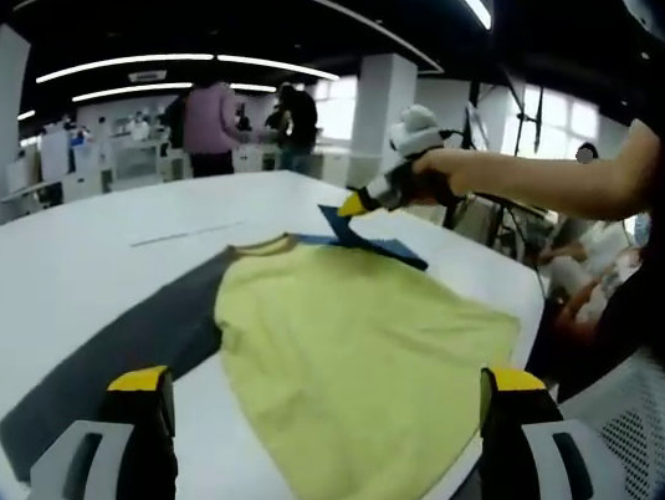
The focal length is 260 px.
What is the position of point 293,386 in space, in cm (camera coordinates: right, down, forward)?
(-3.4, 12.0, 21.0)

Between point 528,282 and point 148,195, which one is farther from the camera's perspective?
point 148,195

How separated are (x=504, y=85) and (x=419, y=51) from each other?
1.695 metres

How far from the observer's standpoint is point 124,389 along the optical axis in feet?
0.209

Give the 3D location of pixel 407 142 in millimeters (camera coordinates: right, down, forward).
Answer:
(100, -144, 324)

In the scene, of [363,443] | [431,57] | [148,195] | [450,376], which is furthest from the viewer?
[431,57]

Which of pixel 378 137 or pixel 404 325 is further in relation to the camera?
pixel 378 137

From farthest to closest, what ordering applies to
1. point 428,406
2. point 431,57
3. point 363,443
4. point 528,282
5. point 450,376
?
point 431,57 → point 528,282 → point 450,376 → point 428,406 → point 363,443

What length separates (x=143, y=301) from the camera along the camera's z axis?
277 mm

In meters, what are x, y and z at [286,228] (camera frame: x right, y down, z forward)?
(-0.099, -0.047, 0.563)

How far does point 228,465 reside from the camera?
133mm

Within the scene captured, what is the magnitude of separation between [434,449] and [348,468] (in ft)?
0.245

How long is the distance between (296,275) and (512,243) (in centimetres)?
214.6

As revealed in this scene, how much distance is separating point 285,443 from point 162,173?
7.785ft

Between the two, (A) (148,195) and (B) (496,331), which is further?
(A) (148,195)

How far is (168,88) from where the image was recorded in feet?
14.496

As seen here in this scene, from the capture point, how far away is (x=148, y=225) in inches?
19.54

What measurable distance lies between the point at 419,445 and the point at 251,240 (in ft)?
1.415

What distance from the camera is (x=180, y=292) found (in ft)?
1.003

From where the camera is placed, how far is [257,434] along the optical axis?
163 millimetres

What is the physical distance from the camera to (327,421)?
184 mm

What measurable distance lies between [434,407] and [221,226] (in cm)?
50.5

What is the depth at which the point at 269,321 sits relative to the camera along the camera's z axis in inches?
11.08
